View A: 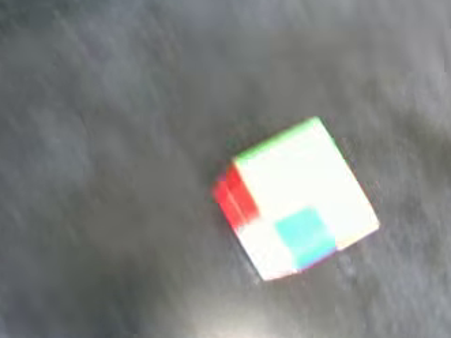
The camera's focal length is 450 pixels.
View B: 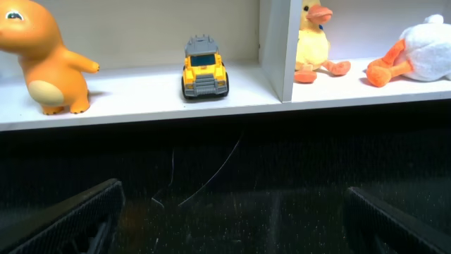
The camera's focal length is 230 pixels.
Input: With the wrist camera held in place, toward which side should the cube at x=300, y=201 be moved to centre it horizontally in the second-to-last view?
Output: left
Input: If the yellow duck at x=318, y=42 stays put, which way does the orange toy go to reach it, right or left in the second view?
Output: right
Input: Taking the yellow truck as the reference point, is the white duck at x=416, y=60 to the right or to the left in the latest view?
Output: right
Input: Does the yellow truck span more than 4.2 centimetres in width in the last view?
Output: yep
